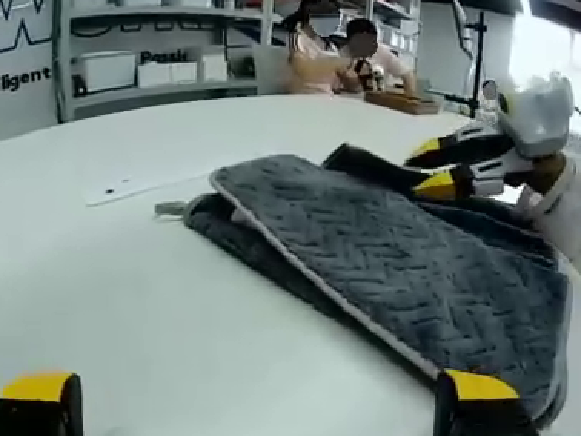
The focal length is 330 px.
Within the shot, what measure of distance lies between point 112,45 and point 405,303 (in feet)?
8.905

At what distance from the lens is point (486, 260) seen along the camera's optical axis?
0.232 m

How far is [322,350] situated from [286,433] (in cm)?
5.8

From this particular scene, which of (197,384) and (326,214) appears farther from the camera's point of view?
(326,214)

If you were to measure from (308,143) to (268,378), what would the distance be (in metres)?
0.480

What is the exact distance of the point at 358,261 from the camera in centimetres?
22.0

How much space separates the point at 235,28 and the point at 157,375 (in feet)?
10.582

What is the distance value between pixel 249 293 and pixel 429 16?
691.6cm

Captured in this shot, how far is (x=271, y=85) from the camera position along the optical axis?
1694mm

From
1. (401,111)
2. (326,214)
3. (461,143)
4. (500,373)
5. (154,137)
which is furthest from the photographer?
(401,111)

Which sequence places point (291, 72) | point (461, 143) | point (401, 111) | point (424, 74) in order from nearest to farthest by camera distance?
point (461, 143)
point (401, 111)
point (291, 72)
point (424, 74)

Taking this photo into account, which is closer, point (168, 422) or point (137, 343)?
point (168, 422)

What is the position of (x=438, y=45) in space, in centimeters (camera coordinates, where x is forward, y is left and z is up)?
(514.2, -291.7, 331.0)

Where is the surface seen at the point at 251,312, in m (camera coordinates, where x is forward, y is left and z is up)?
(0.200, 0.024, -0.060)

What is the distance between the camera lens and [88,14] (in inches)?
52.33

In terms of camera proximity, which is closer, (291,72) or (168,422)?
(168,422)

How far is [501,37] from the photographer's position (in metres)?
4.379

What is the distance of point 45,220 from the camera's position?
0.270 m

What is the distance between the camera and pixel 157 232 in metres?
0.274

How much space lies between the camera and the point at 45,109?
1805 mm

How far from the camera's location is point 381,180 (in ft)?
1.134

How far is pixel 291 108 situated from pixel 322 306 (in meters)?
0.852

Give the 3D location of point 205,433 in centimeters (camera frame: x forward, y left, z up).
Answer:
(12.2, 3.7, -10.0)
